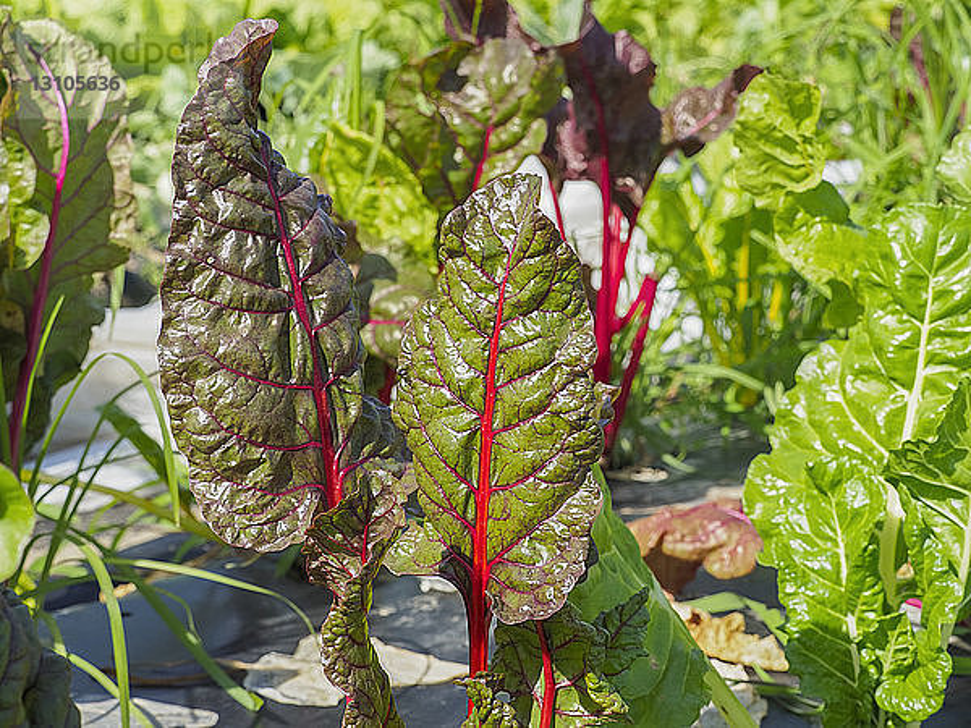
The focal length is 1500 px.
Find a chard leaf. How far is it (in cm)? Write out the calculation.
Position in the image: (256, 317)
Edge pixels: (227, 36), (285, 546)
Apparent size = sqrt((285 - 227)**2 + (546 - 36)**2) = 513 px
Actual size ~ 24.5 cm
Depth = focal length * actual size / apparent size = 1500 * 24.5 / 513 = 71.6 cm
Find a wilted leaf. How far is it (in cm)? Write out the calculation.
Position in the image: (699, 539)
Edge pixels: (631, 531), (761, 544)
Apparent size = sqrt((761 - 631)**2 + (544 - 531)**2) = 131 px
Actual size ~ 9.0 cm
Depth = focal length * actual size / apparent size = 1500 * 9.0 / 131 = 103.1 cm
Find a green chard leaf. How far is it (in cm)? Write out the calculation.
Position in the image: (500, 408)
Edge pixels: (476, 670), (500, 180)
Apparent size = sqrt((500 - 476)**2 + (670 - 180)**2) = 491 px
Actual size ~ 22.9 cm
Depth = focal length * actual size / apparent size = 1500 * 22.9 / 491 = 70.0 cm
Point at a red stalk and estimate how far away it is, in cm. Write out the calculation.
Position in the image: (483, 508)
Edge pixels: (470, 712), (508, 259)
Apparent size = sqrt((508 - 470)**2 + (712 - 259)**2) = 455 px
Actual size ~ 22.3 cm
Depth = focal length * actual size / apparent size = 1500 * 22.3 / 455 = 73.5 cm
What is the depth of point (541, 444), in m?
0.697
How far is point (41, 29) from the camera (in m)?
0.997
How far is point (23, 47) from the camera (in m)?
0.990
